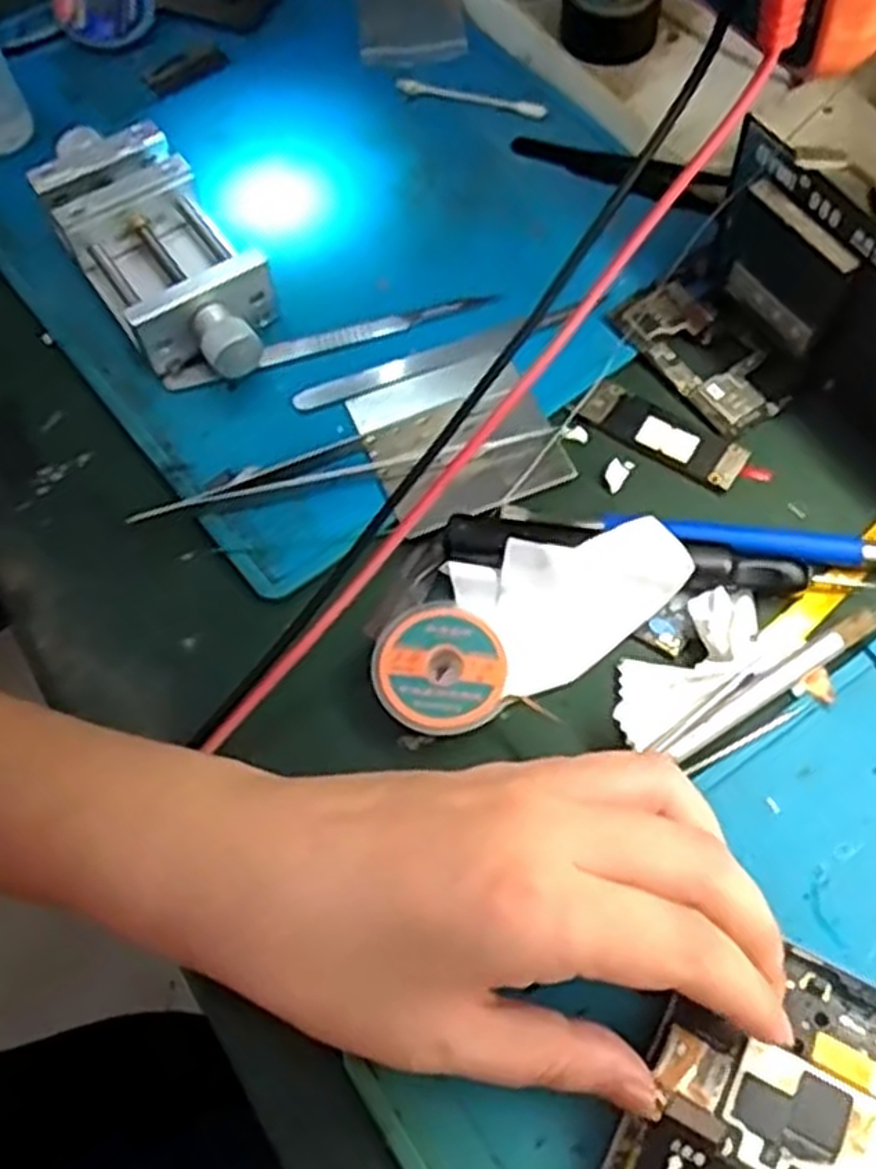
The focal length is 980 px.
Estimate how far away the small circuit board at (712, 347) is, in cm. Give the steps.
Endpoints: (640, 292), (771, 417)
True size: about 7.1 cm
Size in pixels = sqrt((771 - 640)^2 + (417 - 292)^2) = 181 px
Depth = focal length * true size / size in pixels = 980 * 7.1 / 181 = 38.4 cm
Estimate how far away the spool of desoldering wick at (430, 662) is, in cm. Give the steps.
Endpoints: (370, 670), (508, 670)
True size: about 4.6 cm
Size in pixels = 508 - 370 = 138 px
Depth = focal length * true size / size in pixels = 980 * 4.6 / 138 = 32.7 cm
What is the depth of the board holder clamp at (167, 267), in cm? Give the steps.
Endpoints: (71, 129), (252, 372)
True size: about 12.3 cm
Size in pixels = sqrt((252 - 71)^2 + (372 - 129)^2) = 303 px
Depth = focal length * true size / size in pixels = 980 * 12.3 / 303 = 39.8 cm
